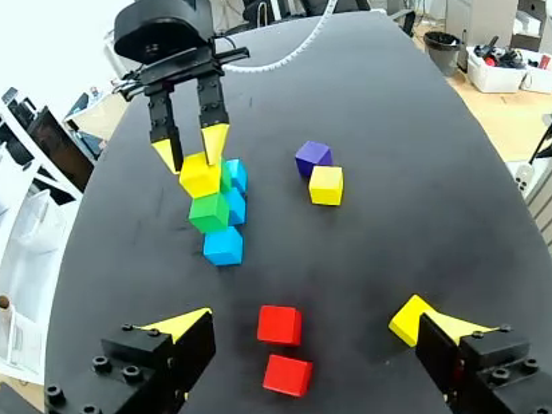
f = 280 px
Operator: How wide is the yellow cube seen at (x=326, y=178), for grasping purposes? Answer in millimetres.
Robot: It measures about 34 mm.
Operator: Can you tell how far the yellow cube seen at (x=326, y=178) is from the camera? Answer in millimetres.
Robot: It's about 292 mm away.
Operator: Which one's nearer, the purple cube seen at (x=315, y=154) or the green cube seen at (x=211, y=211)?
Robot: That would be the green cube.
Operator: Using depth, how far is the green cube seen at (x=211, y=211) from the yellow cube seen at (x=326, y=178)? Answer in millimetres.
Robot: Straight line: 121 mm.
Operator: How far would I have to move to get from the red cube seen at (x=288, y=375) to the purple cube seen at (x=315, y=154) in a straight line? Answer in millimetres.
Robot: About 227 mm, straight-line.
